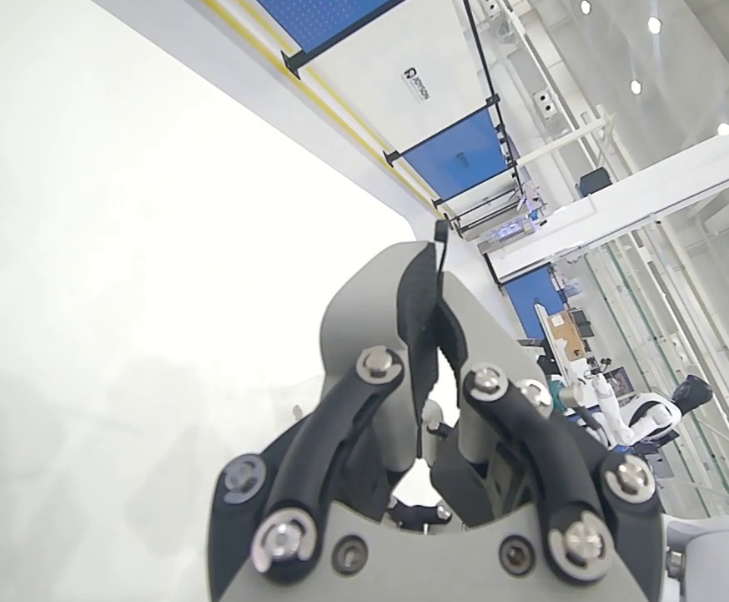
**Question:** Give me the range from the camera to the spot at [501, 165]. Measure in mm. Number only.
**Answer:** 4425

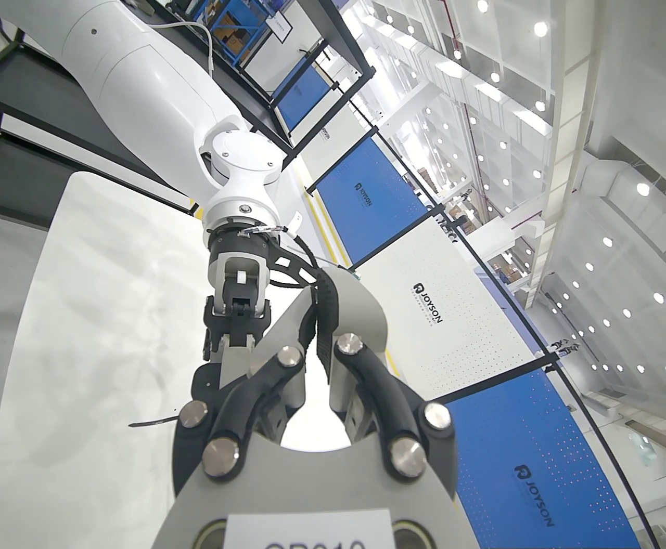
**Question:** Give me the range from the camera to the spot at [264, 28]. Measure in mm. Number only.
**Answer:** 1737

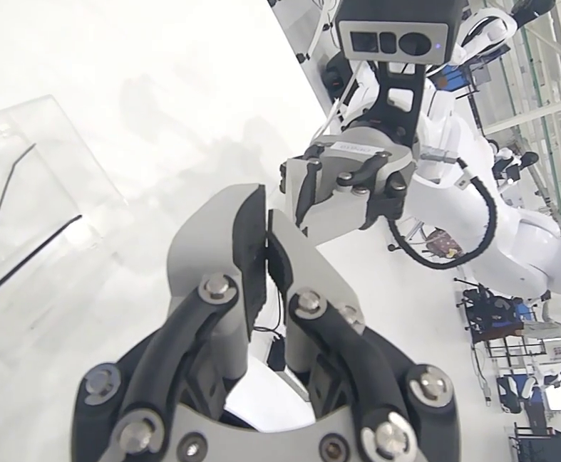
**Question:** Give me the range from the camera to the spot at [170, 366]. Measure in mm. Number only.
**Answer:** 75

